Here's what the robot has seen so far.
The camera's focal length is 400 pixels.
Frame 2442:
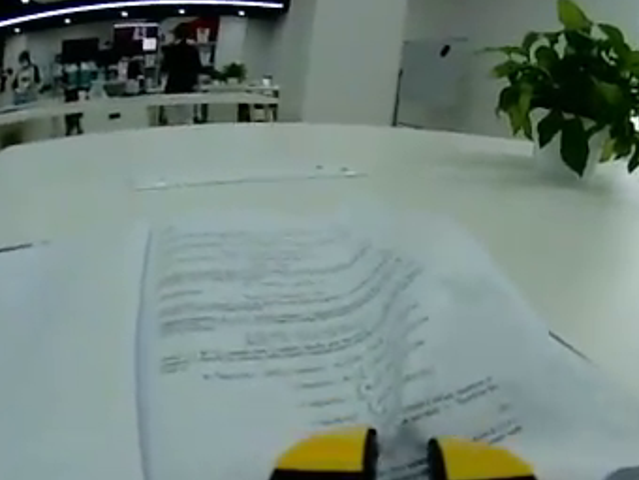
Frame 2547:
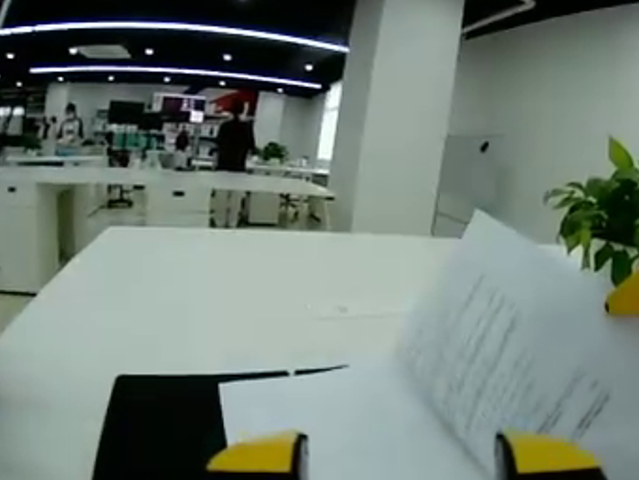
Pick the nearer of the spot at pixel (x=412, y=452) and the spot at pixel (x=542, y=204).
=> the spot at pixel (x=412, y=452)
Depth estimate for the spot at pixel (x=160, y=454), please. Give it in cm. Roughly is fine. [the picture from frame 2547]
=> 26 cm
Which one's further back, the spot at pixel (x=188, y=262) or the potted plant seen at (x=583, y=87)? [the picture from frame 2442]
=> the potted plant seen at (x=583, y=87)
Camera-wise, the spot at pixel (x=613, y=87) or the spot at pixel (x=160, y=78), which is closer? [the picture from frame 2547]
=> the spot at pixel (x=613, y=87)
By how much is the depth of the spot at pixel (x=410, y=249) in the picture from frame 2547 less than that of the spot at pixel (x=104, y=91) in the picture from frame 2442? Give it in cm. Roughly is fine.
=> 178 cm
